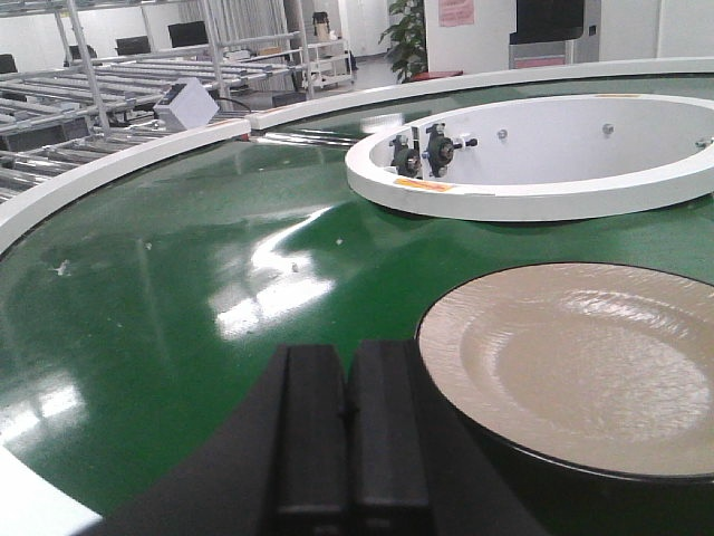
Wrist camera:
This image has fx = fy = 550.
Depth-wise, which is further back, point (441, 199) or point (311, 475)?
a) point (441, 199) b) point (311, 475)
a

Depth-wise, which is further back, point (34, 480) or point (108, 247)?
a) point (34, 480) b) point (108, 247)
b

Depth-wise, which is further back, point (629, 120) or point (99, 409)?
a) point (99, 409) b) point (629, 120)
b

